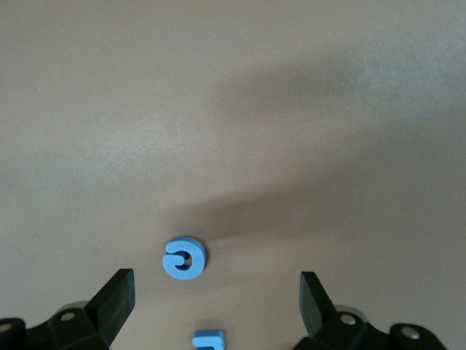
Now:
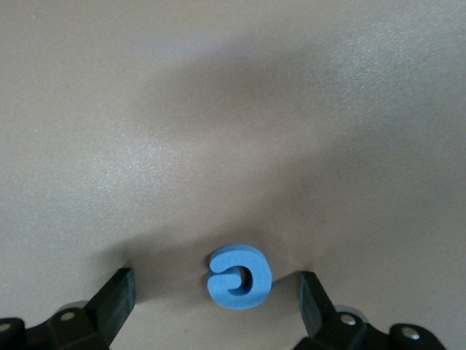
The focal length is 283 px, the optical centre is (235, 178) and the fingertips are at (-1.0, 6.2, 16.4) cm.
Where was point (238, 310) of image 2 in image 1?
[181, 279]
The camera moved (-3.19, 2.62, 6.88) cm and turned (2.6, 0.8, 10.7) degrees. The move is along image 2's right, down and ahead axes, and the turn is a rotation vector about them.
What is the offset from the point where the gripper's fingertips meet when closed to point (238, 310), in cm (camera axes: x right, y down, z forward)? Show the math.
Match in image 1: (181, 279)
Lens distortion: small
Without the rotation = (181, 279) rotated by (-2.6, -0.8, -10.7) degrees = (197, 303)
Parallax in x = 197 - 238 = -41 px
Pixels from centre = 197 - 235 = -38 px
Depth = (focal length * move right - pixels from centre * move ahead) / parallax = (283 * (-3.19) - (-38) * 6.88) / (-41) = (-902.77 - (-261.44)) / (-41) = -641.33 / (-41) = 15.6 cm
Right of the camera = (x - centre x) * depth / focal length = (238 - 235) * 15.6 / 283 = 0.2 cm
Down from the camera = (y - centre y) * depth / focal length = (310 - 178) * 15.6 / 283 = 7.3 cm
From the fingertips = (right, down, depth) - fingertips = (0.2, 7.3, 15.6) - (-1.0, 6.2, 16.4) = (1.2, 1.1, -0.8) cm
Is that point where the fingertips would close? maybe
